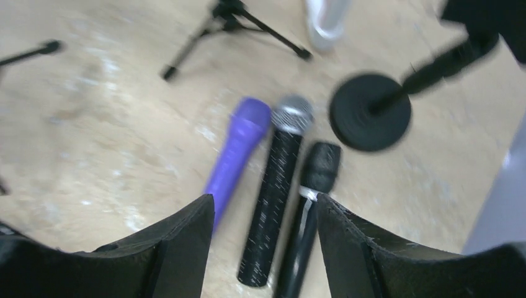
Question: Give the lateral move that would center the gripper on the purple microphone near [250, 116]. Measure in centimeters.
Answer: 1.8 centimeters left

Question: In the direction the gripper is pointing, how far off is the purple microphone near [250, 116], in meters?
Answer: Approximately 0.165 meters

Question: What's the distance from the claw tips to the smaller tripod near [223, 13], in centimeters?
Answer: Approximately 25.2 centimeters

